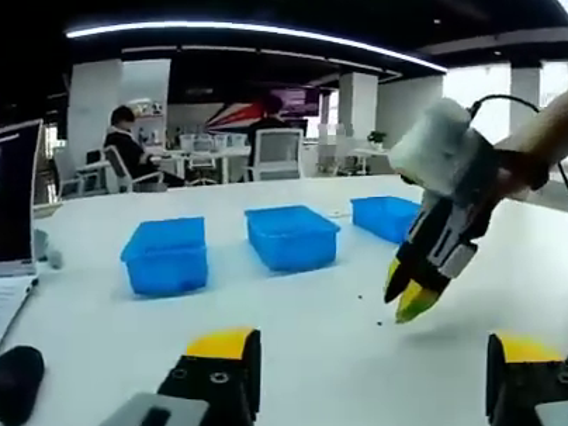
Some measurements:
How much distance lies between the point at (265, 97) and the point at (502, 38), point to point, in metres? 3.30 m
Quick sanity check: the point at (288, 146) more than 1.3 m out from the camera? Write 1 for yes and 0 for no. 1
Out of the point at (371, 259) and the point at (265, 97), which is closer in? The point at (371, 259)
Estimate depth: the point at (165, 175). (Unit: metres) 2.58 m
Give me the depth of the point at (502, 38). (Unit: metres) 2.67 m
How far away does the point at (252, 172) sit from the point where this was shot, in metres? 2.73 m
